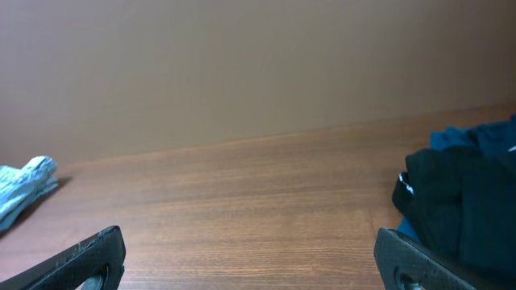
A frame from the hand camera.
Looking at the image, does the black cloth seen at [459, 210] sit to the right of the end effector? yes
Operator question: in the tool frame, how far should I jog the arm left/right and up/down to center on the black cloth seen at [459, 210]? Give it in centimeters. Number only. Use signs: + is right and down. [22.3, 11.3]
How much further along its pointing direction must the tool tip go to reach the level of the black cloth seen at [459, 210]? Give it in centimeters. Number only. 15.8
